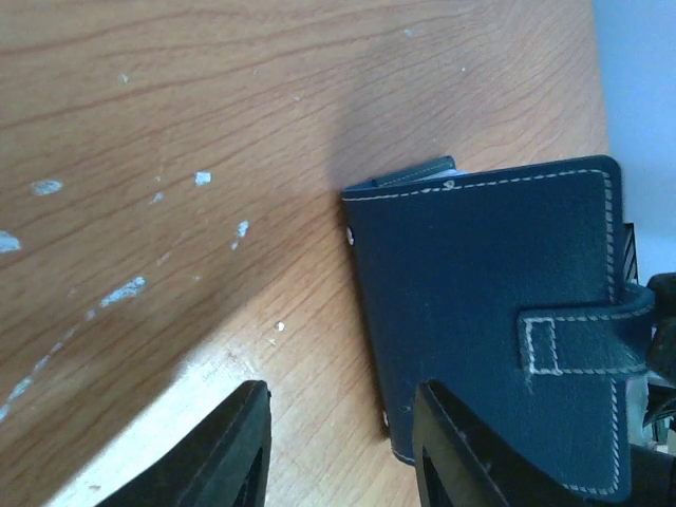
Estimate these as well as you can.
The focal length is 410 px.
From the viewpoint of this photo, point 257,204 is 12.0 centimeters away.
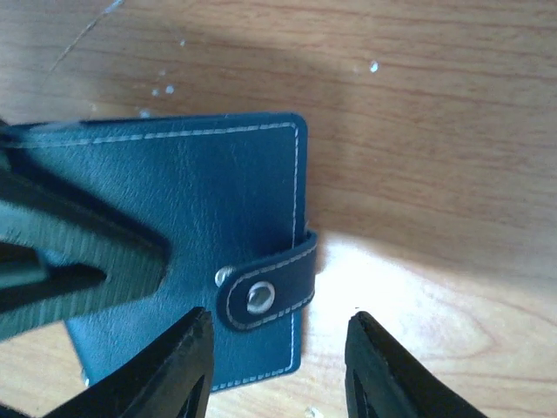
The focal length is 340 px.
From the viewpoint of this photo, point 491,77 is 9.7 centimeters away.
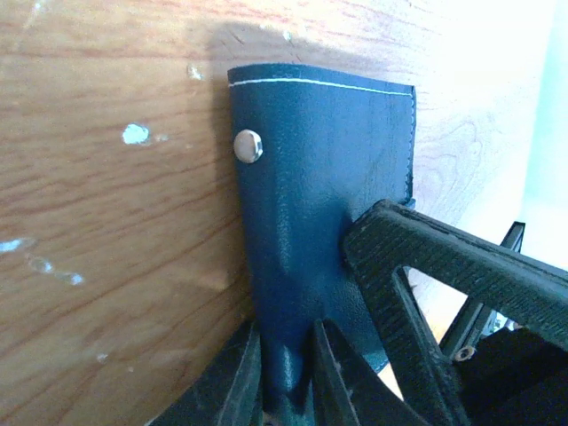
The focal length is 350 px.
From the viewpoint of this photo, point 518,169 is 43.3 centimeters away.
